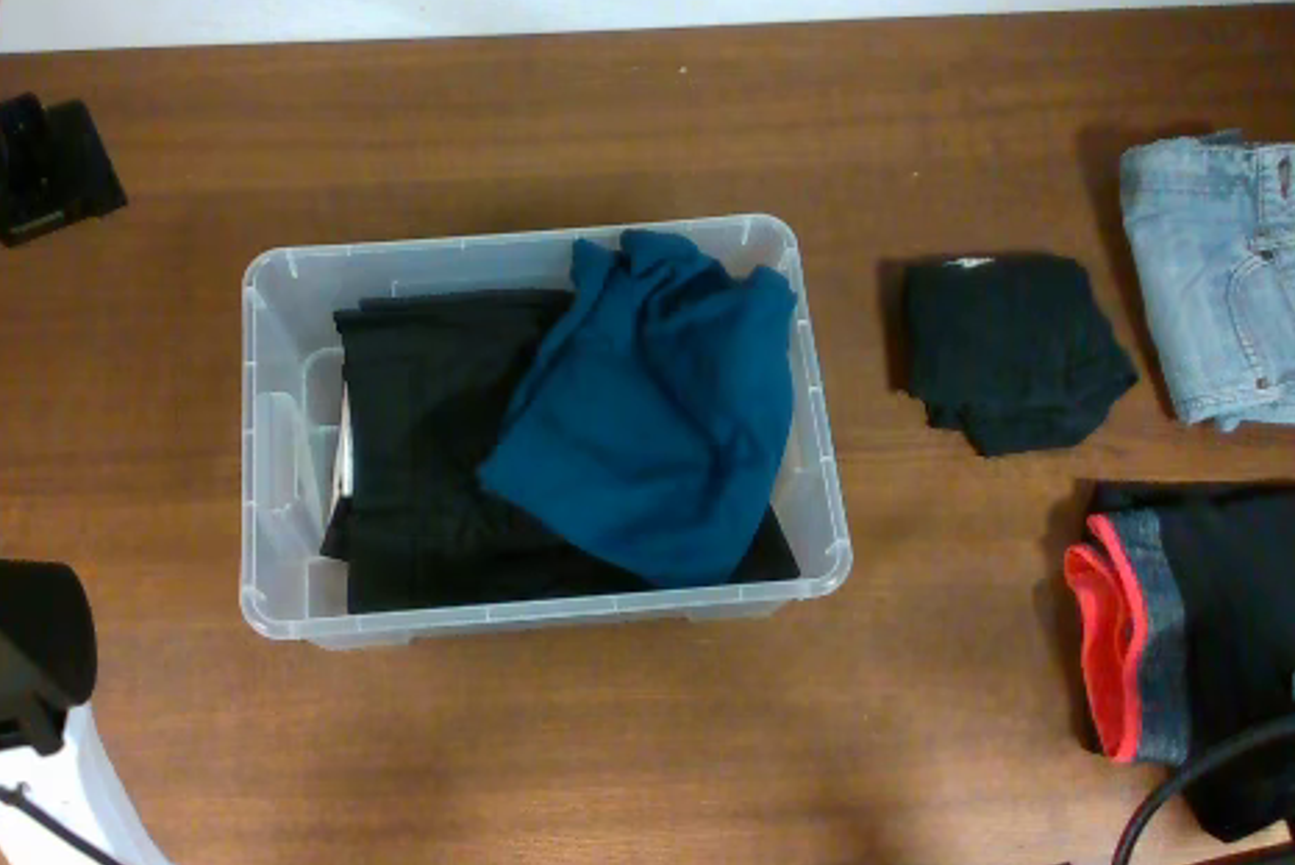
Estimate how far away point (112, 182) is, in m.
0.697
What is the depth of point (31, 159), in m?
0.673
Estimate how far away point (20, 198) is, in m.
0.669
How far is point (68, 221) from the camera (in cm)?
68.9
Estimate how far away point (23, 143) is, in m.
0.674
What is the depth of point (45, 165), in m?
0.674
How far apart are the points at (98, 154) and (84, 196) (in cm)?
2.5
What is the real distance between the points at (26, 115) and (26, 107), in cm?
0.5
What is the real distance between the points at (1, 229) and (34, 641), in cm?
26.3
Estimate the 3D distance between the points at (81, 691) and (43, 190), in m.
0.277
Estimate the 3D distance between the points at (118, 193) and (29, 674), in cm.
29.8
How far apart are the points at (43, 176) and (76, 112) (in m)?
0.054
